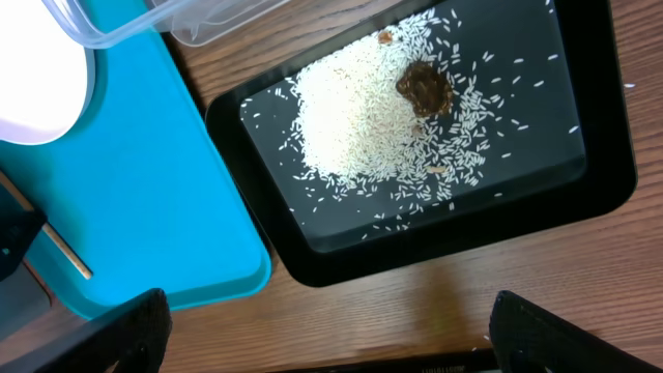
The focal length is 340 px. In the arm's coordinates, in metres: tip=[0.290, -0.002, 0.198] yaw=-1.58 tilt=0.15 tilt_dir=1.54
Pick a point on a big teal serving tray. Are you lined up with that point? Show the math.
Big teal serving tray: pixel (130, 185)
Spot straight below the gripper: (368, 128)
Gap right in the image ≈ -0.242 m
Gap up in the image ≈ -0.073 m
Image right, in the arm's axes = (cos(yaw), sin(yaw)) = (cos(-1.58), sin(-1.58)) = (-0.009, -1.000)
Image up, in the arm's axes = (-sin(yaw), cos(yaw)) = (1.000, -0.009)
Move = gap right × image right + gap up × image up = -0.242 × (-0.009, -1.000) + (-0.073) × (1.000, -0.009) = (-0.071, 0.243) m
Target = tip + move = (0.290, -0.002) + (-0.071, 0.243) = (0.219, 0.241) m
Length of the move = √((-0.071)² + 0.243²) = 0.253 m
Lined up (within 0.02 m)? 0.253 ≥ 0.02, so no
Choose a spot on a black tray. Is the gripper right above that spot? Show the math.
Black tray: pixel (565, 184)
Spot straight below the gripper: (368, 128)
Gap right in the image ≈ 0.159 m
Gap up in the image ≈ -0.039 m
Image right, in the arm's axes = (cos(yaw), sin(yaw)) = (cos(-1.58), sin(-1.58)) = (-0.009, -1.000)
Image up, in the arm's axes = (-sin(yaw), cos(yaw)) = (1.000, -0.009)
Move = gap right × image right + gap up × image up = 0.159 × (-0.009, -1.000) + (-0.039) × (1.000, -0.009) = (-0.040, -0.159) m
Target = tip + move = (0.290, -0.002) + (-0.040, -0.159) = (0.250, -0.161) m
Length of the move = √((-0.040)² + (-0.159)²) = 0.164 m
Lined up (within 0.02 m)? 0.164 ≥ 0.02, so no
